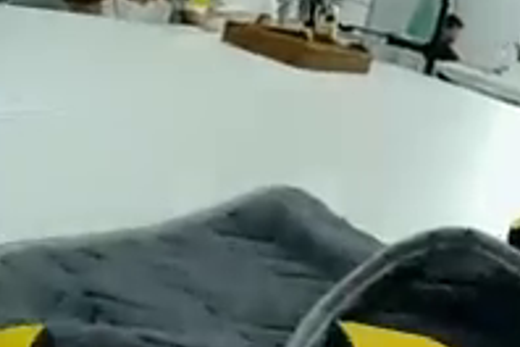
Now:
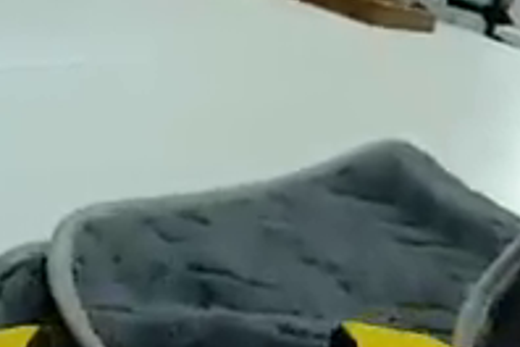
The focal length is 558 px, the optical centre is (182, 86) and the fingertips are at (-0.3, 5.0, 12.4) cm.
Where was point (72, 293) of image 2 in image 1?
out of view
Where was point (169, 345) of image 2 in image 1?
out of view
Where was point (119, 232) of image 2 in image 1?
[28, 264]
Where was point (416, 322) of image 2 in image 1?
[277, 340]
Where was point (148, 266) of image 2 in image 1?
[51, 291]
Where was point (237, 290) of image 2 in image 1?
[121, 311]
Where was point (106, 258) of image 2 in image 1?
[16, 285]
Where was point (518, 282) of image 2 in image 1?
[359, 304]
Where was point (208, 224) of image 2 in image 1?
[103, 259]
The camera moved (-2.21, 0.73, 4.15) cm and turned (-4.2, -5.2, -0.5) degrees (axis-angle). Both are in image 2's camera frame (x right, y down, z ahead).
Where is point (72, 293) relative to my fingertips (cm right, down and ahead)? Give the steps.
Match in image 1: out of view, so can't triangulate
Depth by eye: about 13.9 cm
Right of the camera: about -2.9 cm
Down from the camera: about 5.5 cm
Offset = (right, down, depth) - fingertips = (-2.9, 5.5, 13.9) - (-0.3, 5.0, 12.4) = (-2.6, 0.5, 1.5) cm
Between the fingers? maybe
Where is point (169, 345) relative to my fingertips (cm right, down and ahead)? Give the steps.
Match in image 1: out of view, so can't triangulate
Depth by eye: about 13.2 cm
Right of the camera: about -0.3 cm
Down from the camera: about 6.6 cm
Offset = (right, down, depth) - fingertips = (-0.3, 6.6, 13.2) - (-0.3, 5.0, 12.4) = (0.0, 1.6, 0.8) cm
Between the fingers? maybe
